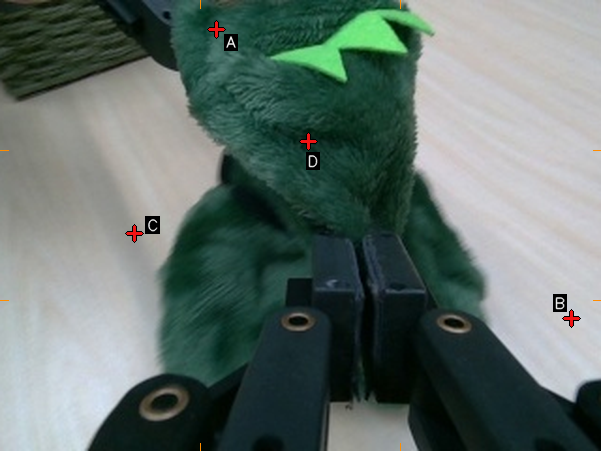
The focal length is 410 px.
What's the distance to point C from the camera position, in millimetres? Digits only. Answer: 242
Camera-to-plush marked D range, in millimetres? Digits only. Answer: 95
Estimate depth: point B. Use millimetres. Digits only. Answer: 195
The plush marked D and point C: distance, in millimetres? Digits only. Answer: 179
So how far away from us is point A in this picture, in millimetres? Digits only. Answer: 117
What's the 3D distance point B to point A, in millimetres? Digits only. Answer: 203
